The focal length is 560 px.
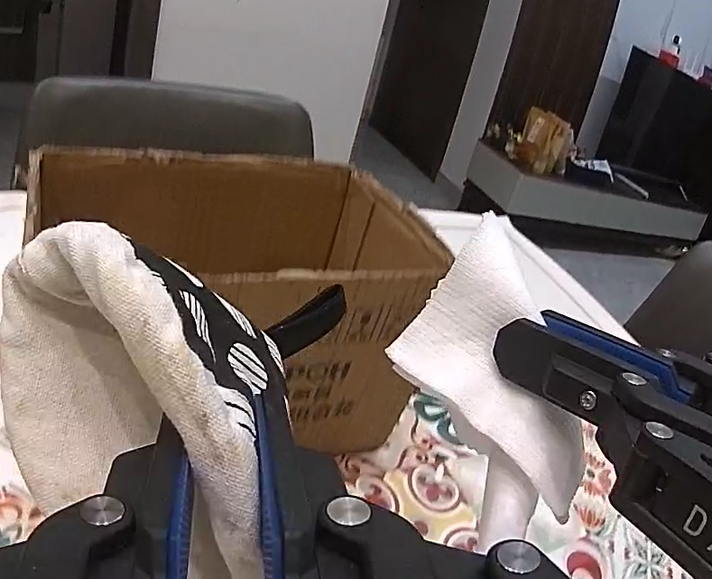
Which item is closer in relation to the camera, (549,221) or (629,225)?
(549,221)

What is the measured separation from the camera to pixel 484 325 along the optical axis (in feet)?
0.563

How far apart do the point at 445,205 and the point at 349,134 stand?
1394 mm

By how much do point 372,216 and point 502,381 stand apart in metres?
0.247

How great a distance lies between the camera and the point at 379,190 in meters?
0.391

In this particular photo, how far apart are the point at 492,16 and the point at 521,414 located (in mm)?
2883

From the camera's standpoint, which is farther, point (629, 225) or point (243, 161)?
point (629, 225)

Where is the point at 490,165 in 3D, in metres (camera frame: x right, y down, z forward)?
(0.671, -0.582, 2.607)

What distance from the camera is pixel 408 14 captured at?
329.7 centimetres

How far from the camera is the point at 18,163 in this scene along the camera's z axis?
21.76 inches

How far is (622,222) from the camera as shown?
288.8cm

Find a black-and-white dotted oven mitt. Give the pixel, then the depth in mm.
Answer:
(129, 336), 91 mm

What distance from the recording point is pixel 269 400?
111 mm

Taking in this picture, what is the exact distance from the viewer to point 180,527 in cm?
7.4

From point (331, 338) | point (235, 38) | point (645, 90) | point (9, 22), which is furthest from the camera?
point (645, 90)

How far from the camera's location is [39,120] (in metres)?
0.546

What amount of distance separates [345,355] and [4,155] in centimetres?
234.5

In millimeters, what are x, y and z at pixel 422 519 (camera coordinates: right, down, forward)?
(51, 153, 350)
